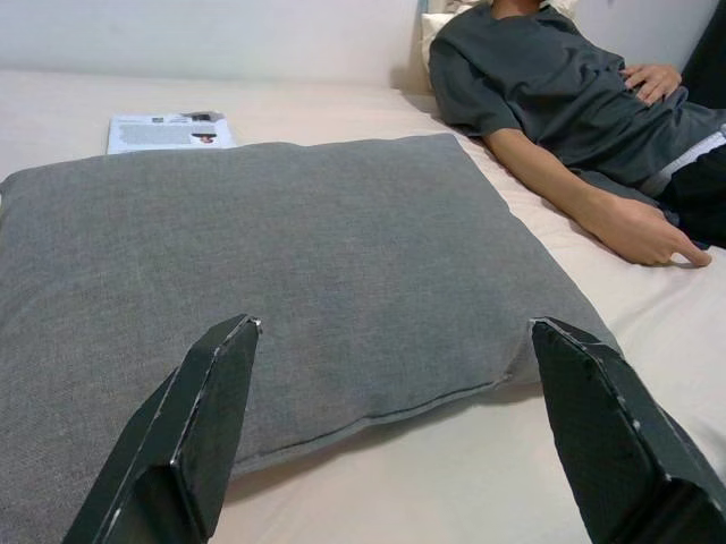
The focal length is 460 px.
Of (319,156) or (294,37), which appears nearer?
(319,156)

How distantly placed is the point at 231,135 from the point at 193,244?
1.461 ft

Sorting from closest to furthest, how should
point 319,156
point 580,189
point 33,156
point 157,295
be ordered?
point 157,295
point 319,156
point 33,156
point 580,189

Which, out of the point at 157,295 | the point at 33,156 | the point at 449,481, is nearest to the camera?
the point at 157,295

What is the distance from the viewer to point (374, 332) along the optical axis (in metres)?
0.25

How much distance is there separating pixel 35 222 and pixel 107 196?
0.04 meters

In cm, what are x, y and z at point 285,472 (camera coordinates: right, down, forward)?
(-4.9, 11.6, 26.8)

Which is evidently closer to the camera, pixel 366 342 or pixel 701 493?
pixel 701 493

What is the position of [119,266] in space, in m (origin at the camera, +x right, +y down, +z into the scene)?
(-0.124, -0.002, 0.229)

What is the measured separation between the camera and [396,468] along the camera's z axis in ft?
0.93

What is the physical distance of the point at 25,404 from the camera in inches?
7.36

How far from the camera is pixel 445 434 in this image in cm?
31.0

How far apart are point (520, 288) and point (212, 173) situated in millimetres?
214

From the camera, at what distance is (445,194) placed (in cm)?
33.5

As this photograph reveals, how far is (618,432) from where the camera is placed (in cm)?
7.3

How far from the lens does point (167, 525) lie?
68 mm

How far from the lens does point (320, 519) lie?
0.830ft

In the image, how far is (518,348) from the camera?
0.30 m

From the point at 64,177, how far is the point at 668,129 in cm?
82.2

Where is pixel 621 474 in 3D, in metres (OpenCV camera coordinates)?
(0.039, 0.032, 0.072)

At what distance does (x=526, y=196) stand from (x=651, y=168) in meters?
0.24

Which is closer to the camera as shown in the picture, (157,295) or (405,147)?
(157,295)

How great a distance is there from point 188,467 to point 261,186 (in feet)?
0.79
